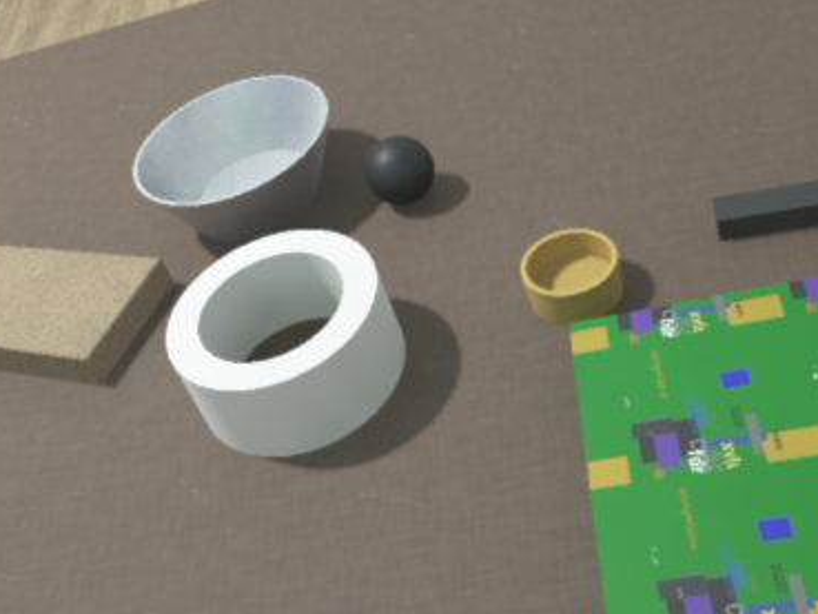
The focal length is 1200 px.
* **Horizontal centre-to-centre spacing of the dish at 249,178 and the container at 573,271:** 23 cm
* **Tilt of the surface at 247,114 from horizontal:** 66°
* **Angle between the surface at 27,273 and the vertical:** 90°
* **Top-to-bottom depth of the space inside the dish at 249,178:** 4 cm
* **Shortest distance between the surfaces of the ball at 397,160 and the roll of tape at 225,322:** 6 cm
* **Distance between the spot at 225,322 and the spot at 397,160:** 13 cm
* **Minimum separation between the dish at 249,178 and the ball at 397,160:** 3 cm
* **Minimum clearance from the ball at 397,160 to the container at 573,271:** 9 cm
